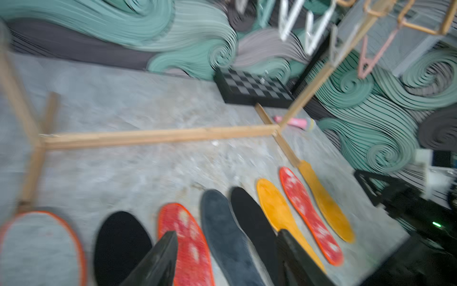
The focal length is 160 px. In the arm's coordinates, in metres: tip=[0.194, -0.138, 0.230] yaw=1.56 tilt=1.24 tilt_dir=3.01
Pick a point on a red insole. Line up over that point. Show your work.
Red insole: at (295, 192)
Where the gripper would land: (180, 278)
Offset right in the picture: about 0.279 m
Offset up in the picture: about 0.185 m
Picture right, in the arm's axes = (cos(yaw), sin(yaw)) = (cos(1.56), sin(1.56)) = (0.011, 1.000)
Picture up, in the arm's axes = (-sin(yaw), cos(yaw)) = (-1.000, 0.011)
Move = offset right * picture right + offset up * picture up = 0.279 * (0.011, 1.000) + 0.185 * (-1.000, 0.011) = (-0.182, 0.281) m
New position = tip + move = (0.194, -0.138) + (-0.182, 0.281) = (0.012, 0.143) m
Length of the move = sqrt((-0.182)^2 + 0.281^2) = 0.335 m
Lined up before the move (within 0.02 m)? 0.335 >= 0.02, so no
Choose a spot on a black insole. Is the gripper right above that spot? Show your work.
Black insole: at (253, 222)
Where the gripper would land: (180, 278)
Offset right in the picture: about 0.138 m
Offset up in the picture: about 0.095 m
Picture right, in the arm's axes = (cos(yaw), sin(yaw)) = (cos(1.56), sin(1.56)) = (0.011, 1.000)
Picture up, in the arm's axes = (-sin(yaw), cos(yaw)) = (-1.000, 0.011)
Move = offset right * picture right + offset up * picture up = 0.138 * (0.011, 1.000) + 0.095 * (-1.000, 0.011) = (-0.093, 0.139) m
New position = tip + move = (0.194, -0.138) + (-0.093, 0.139) = (0.101, 0.001) m
Length of the move = sqrt((-0.093)^2 + 0.139^2) = 0.167 m
Lined up (within 0.02 m)? 0.167 >= 0.02, so no
